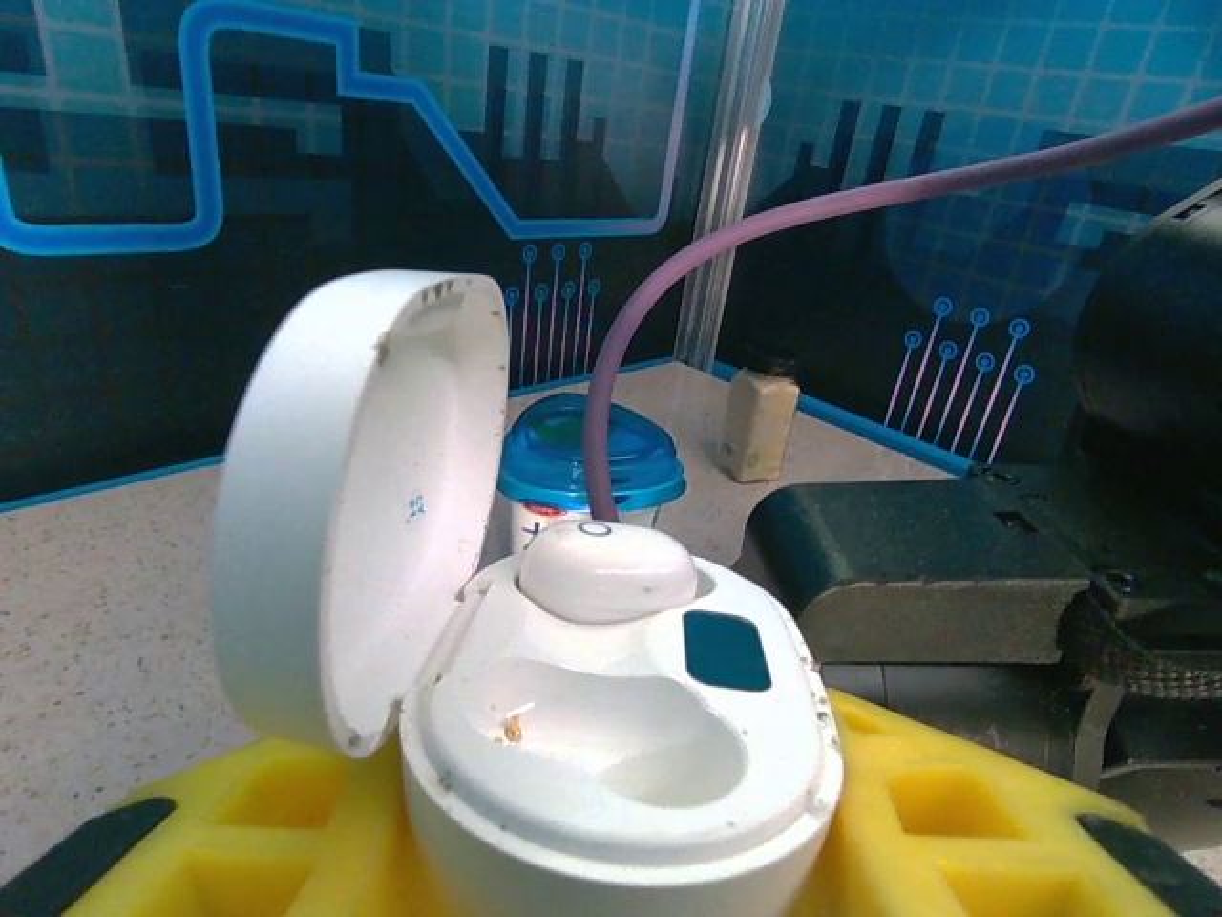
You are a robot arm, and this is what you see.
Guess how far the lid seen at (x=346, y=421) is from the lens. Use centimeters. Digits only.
4.7
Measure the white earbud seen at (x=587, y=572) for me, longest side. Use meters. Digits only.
0.020
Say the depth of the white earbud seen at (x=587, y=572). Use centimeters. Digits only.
7.9
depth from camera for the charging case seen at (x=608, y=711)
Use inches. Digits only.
2.6
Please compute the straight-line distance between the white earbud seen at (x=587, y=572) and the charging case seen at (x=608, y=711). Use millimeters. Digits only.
17
